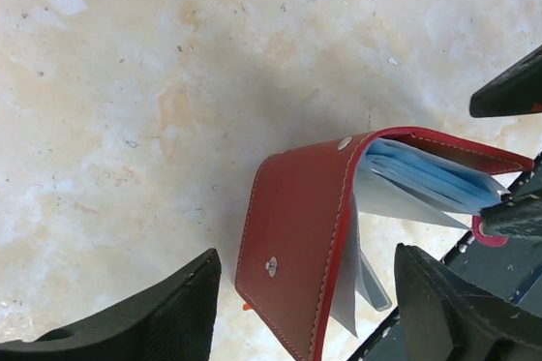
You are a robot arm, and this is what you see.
(1) Distance from the jaw tips to the red cover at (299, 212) along the approach axis? No need to be exact. Tell me briefly.
Solution: 1 inch along the approach axis.
